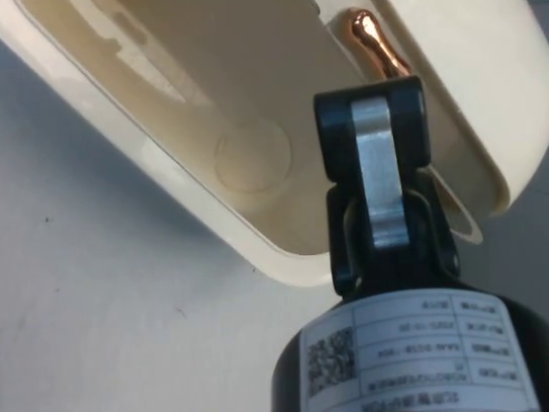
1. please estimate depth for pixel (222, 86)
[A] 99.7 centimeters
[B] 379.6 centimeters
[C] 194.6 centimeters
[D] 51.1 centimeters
[D] 51.1 centimeters
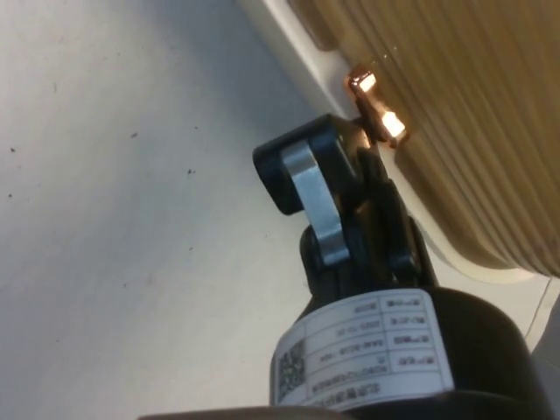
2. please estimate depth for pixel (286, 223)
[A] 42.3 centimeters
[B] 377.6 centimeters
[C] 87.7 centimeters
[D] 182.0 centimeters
[A] 42.3 centimeters
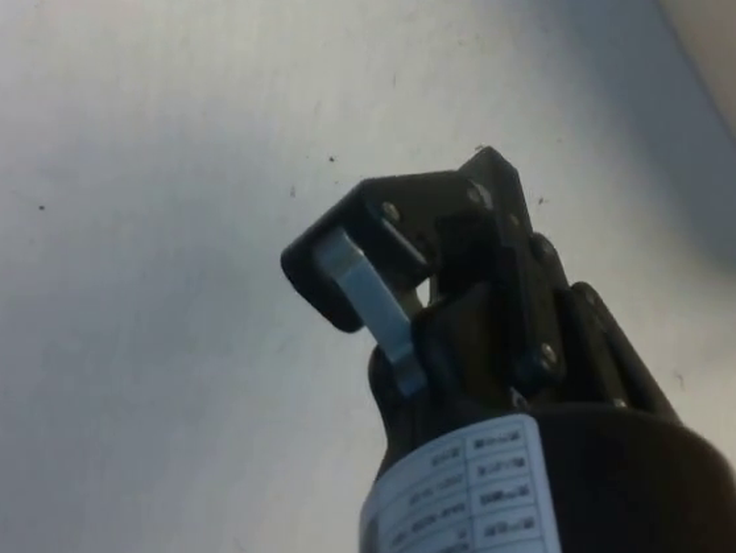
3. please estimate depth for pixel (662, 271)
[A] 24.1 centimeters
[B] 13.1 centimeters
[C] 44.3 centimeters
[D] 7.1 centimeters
[C] 44.3 centimeters
